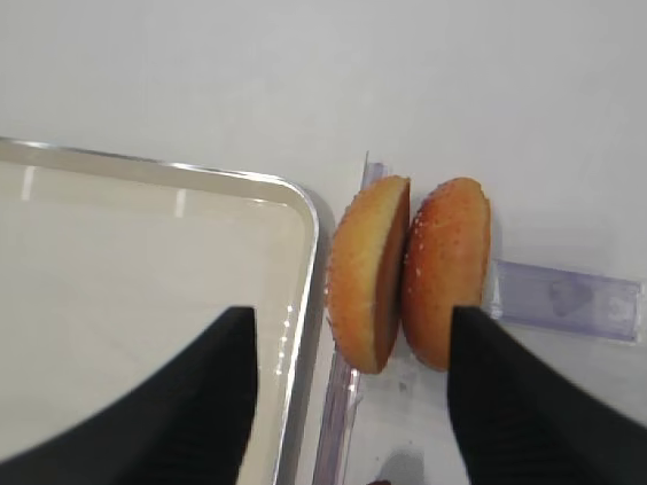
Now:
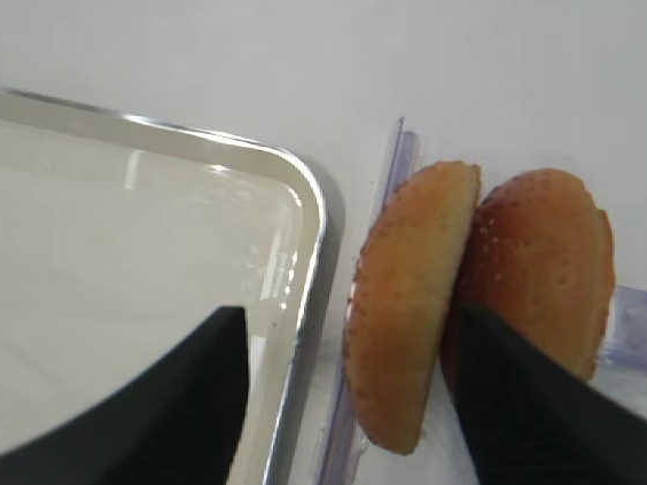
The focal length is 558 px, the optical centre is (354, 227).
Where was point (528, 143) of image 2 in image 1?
[468, 165]
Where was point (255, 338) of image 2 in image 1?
[274, 321]
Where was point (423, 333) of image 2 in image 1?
[367, 278]
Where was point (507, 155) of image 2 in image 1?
[454, 174]
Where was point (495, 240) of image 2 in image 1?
[420, 224]
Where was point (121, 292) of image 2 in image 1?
[177, 292]
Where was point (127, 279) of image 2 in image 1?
[181, 282]
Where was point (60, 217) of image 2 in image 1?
[132, 241]
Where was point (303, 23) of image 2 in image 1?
[299, 92]
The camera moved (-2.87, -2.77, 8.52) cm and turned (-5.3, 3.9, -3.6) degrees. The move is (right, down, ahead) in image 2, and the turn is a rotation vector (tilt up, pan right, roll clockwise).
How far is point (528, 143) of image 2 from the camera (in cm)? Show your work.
Same point in image 1: (468, 165)
Lens distortion: small
Corrected for the turn = (468, 165) rotated by (5.3, -3.9, 3.6) degrees = (436, 119)
Shift in x = 436 − 528 = -92 px
Pixels from centre = 436 − 354 = 82 px
Depth = (focal length × move right − pixels from centre × move ahead) ÷ shift = (558 × (-2.87) − 82 × 8.52) ÷ (-92) = (-1601.46 − 698.64) ÷ (-92) = -2300.1 ÷ (-92) = 25.0 cm
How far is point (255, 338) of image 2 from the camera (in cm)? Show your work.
Same point in image 1: (274, 321)
Lens distortion: small
Corrected for the turn = (274, 321) rotated by (5.3, -3.9, 3.6) degrees = (232, 263)
Shift in y = 263 − 338 = -75 px
Pixels from centre = 263 − 227 = 36 px
Depth = (focal length × move down − pixels from centre × move ahead) ÷ shift = (558 × (-2.77) − 36 × 8.52) ÷ (-75) = (-1545.66 − 306.72) ÷ (-75) = -1852.38 ÷ (-75) = 24.7 cm
